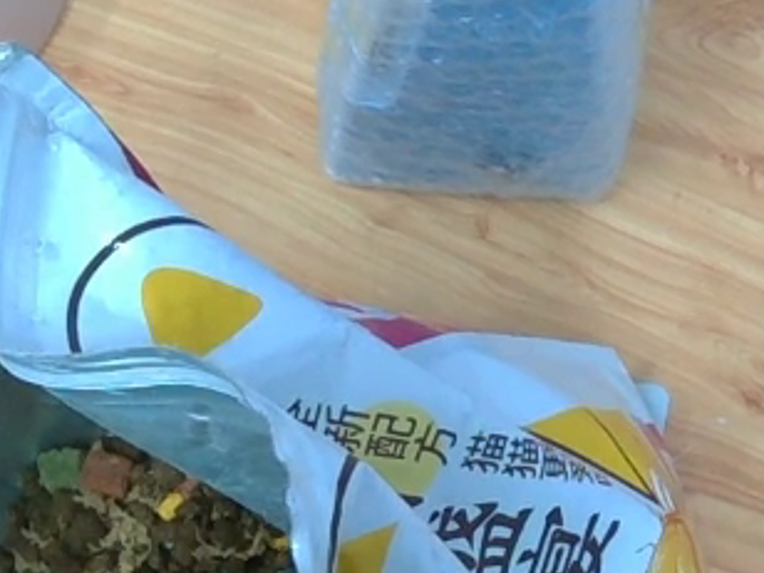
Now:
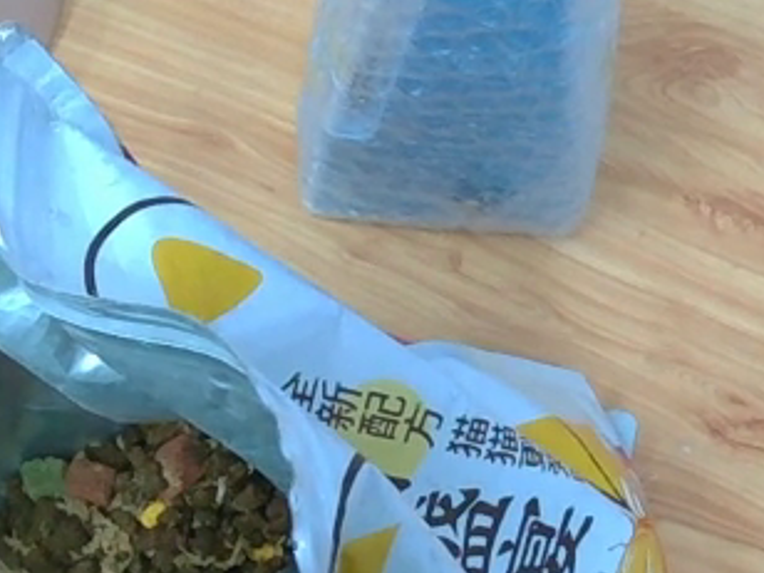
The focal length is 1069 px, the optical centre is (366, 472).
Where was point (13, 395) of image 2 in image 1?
[25, 393]
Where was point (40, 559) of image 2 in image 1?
[58, 552]
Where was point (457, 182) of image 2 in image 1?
[483, 148]
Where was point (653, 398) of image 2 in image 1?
[687, 367]
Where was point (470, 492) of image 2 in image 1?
[486, 505]
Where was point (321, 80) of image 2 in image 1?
[340, 45]
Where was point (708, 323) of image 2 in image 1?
[745, 289]
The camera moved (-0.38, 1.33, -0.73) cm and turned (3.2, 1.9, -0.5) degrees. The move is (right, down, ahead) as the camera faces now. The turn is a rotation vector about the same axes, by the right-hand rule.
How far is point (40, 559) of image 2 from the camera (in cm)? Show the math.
Match in image 1: (58, 552)
Lens distortion: small
Without the rotation = (58, 552) rotated by (-3.2, -1.9, 0.5) degrees = (16, 611)
Disparity in y = 611 - 559 = 52 px
Pixels from centre = 611 - 472 = 139 px
Depth = (focal length · move down - pixels from centre · move ahead) / disparity = (1069 · 1.33 - 139 · (-0.73)) / 52 = (1421.77 - (-101.47)) / 52 = 1523.24 / 52 = 29.3 cm
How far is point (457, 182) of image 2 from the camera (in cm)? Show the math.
Match in image 1: (483, 148)
Lens distortion: small
Without the rotation = (483, 148) rotated by (-3.2, -1.9, 0.5) degrees = (448, 214)
Disparity in y = 214 - 182 = 32 px
Pixels from centre = 214 - 472 = -258 px
Depth = (focal length · move down - pixels from centre · move ahead) / disparity = (1069 · 1.33 - (-258) · (-0.73)) / 32 = (1421.77 - 188.34) / 32 = 1233.43 / 32 = 38.5 cm
